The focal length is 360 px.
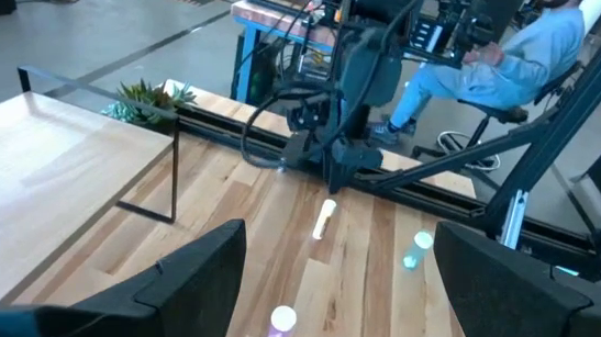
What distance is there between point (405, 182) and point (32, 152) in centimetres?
55.2

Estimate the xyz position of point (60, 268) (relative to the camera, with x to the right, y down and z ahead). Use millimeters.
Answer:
(-290, 122, 438)

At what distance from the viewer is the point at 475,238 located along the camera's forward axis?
0.09 meters

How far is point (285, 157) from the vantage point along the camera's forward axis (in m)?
0.68

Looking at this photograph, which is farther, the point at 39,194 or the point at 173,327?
the point at 39,194

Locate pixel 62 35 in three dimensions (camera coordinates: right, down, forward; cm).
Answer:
(-191.1, -106.7, 293.9)

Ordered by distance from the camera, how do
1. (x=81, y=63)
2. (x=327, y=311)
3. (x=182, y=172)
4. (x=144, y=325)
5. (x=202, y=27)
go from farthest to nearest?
(x=202, y=27) → (x=81, y=63) → (x=182, y=172) → (x=327, y=311) → (x=144, y=325)

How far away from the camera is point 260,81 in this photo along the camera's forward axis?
2121 millimetres

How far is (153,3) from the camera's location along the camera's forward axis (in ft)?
13.16

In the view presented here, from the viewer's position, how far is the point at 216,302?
3.22 inches

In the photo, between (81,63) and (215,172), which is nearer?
(215,172)

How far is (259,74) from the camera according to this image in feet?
6.64

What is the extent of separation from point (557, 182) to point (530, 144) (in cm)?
271.4

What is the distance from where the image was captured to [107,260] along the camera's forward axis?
458 mm

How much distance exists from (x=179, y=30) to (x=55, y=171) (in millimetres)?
3614

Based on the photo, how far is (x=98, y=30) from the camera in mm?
3171

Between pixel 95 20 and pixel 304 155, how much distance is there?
3.50 m

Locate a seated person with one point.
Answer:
[516, 57]
